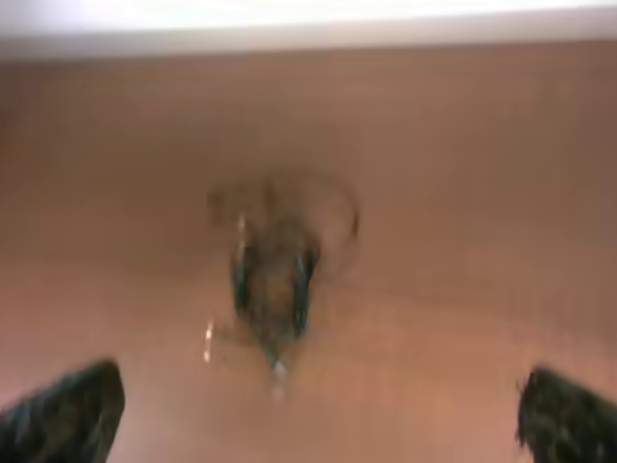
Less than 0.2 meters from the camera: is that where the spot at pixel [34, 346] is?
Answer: No.
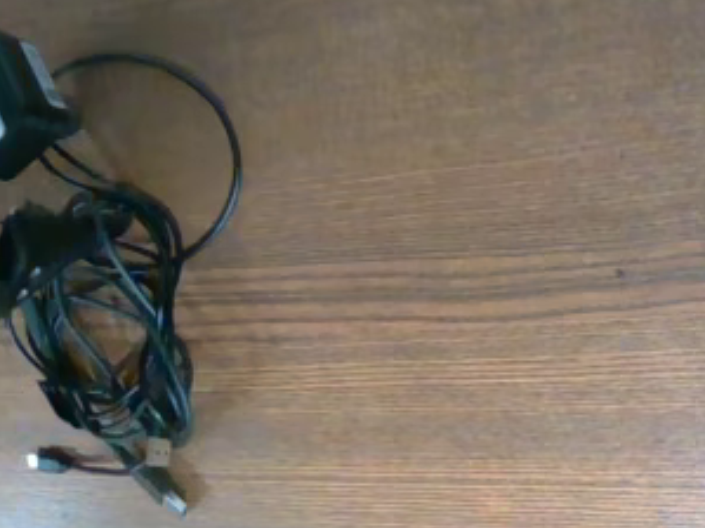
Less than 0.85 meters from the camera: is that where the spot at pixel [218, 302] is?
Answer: Yes.
